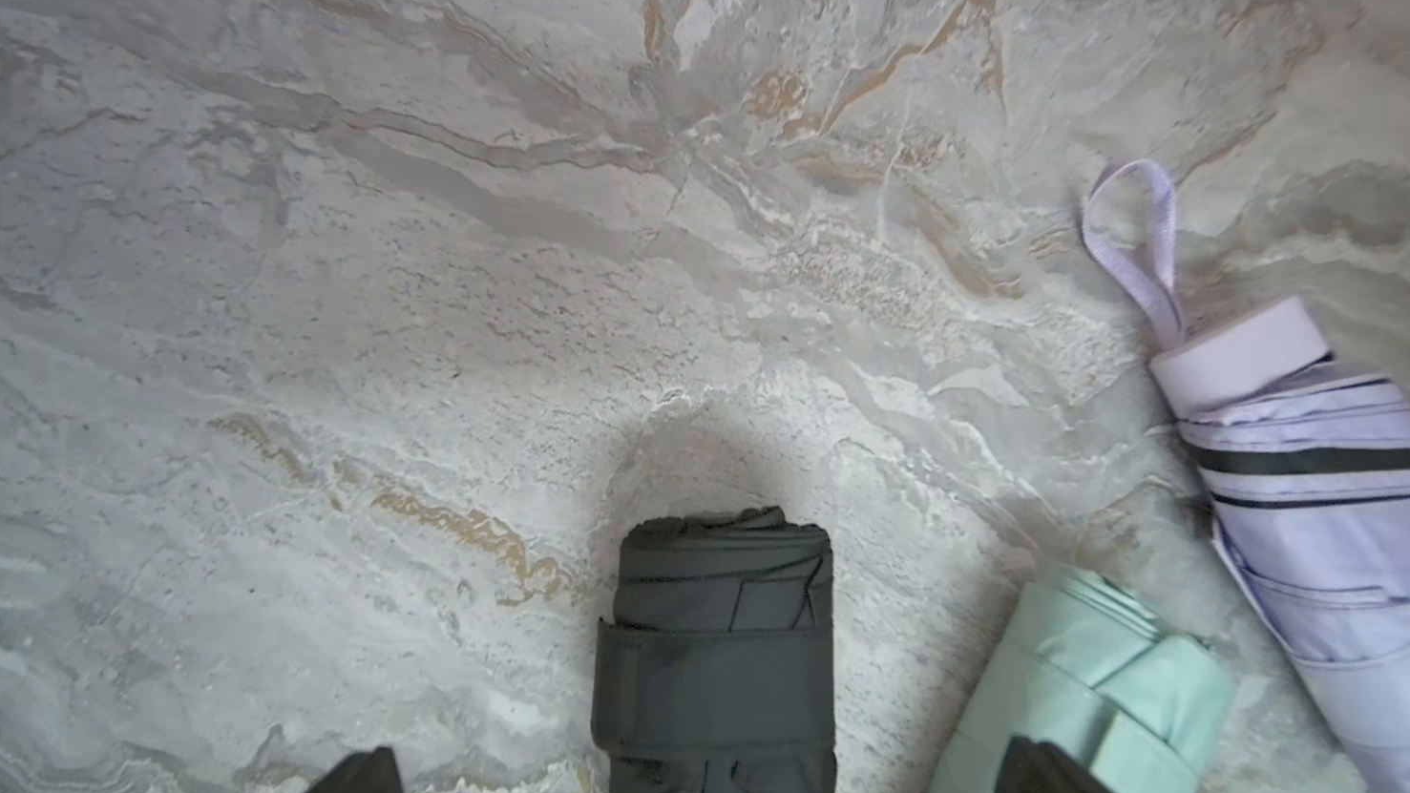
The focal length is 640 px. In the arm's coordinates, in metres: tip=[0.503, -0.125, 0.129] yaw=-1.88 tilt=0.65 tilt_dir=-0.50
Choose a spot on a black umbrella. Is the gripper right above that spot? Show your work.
Black umbrella: at (716, 711)
Going straight down, the gripper lands at: (657, 656)
Offset right in the picture ≈ 0.016 m
Offset up in the picture ≈ -0.014 m
Picture right, in the arm's axes = (cos(yaw), sin(yaw)) = (cos(-1.88), sin(-1.88)) = (-0.304, -0.953)
Picture up, in the arm's axes = (-sin(yaw), cos(yaw)) = (0.953, -0.304)
Move = offset right * picture right + offset up * picture up = 0.016 * (-0.304, -0.953) + (-0.014) * (0.953, -0.304) = (-0.018, -0.011) m
Target = tip + move = (0.503, -0.125) + (-0.018, -0.011) = (0.485, -0.136) m
Length of the move = sqrt((-0.018)^2 + (-0.011)^2) = 0.021 m
Lined up (within 0.02 m)? 0.021 >= 0.02, so no
